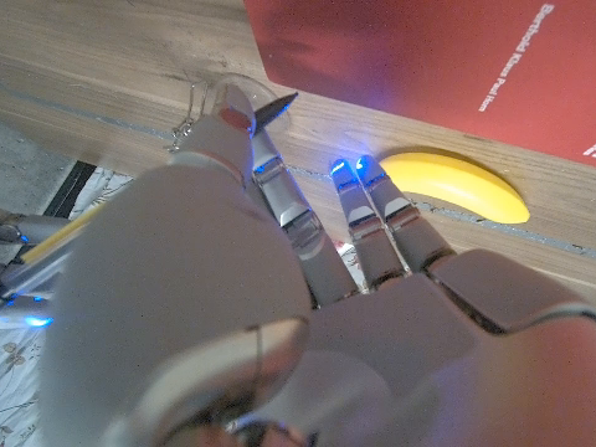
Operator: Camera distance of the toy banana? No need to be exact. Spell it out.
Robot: Twenty-five centimetres
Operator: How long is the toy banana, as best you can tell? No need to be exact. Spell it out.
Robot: Fourteen centimetres
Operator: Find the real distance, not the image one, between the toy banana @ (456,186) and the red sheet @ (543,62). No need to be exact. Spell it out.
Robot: Thirteen centimetres
